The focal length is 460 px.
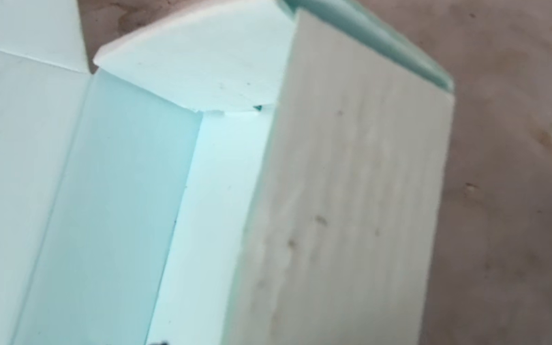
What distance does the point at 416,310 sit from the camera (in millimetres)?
81

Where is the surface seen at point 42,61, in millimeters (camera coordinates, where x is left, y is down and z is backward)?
(75, -34, -146)

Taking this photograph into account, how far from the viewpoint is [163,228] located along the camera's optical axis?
0.508ft

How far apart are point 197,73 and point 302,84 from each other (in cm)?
5.5

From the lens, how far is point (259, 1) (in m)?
0.08

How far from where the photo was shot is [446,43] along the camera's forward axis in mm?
142

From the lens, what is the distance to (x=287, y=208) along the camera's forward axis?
72mm

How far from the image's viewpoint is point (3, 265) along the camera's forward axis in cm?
14.2

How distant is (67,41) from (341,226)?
11.6cm

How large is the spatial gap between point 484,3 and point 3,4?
0.509ft

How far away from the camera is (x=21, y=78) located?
145mm

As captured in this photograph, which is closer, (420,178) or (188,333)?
(420,178)

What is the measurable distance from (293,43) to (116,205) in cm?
9.8

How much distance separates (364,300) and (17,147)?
11.9cm

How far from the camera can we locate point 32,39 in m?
0.15

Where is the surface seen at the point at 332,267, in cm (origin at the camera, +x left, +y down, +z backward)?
(-0.9, 1.3, -7.5)

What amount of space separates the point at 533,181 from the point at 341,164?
0.269 ft

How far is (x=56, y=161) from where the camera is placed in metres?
0.14

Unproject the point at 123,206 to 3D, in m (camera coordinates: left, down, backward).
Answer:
(0.049, 0.009, -0.150)
